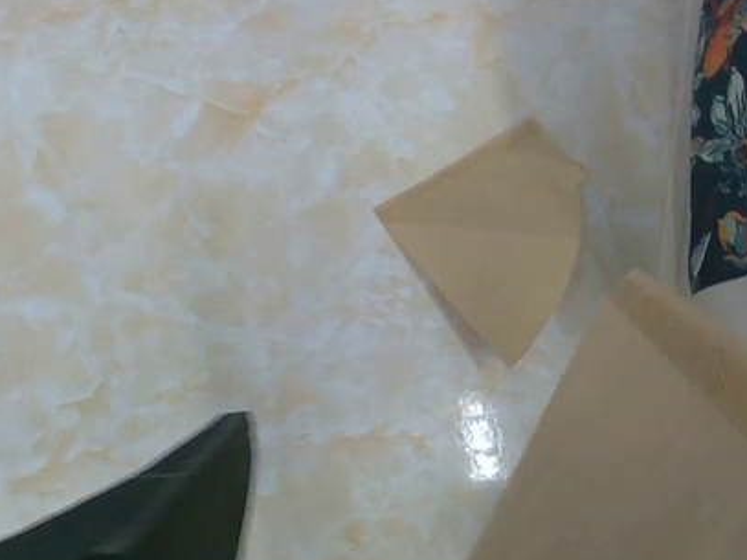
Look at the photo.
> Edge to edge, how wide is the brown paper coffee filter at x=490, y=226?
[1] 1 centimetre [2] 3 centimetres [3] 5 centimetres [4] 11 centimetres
4
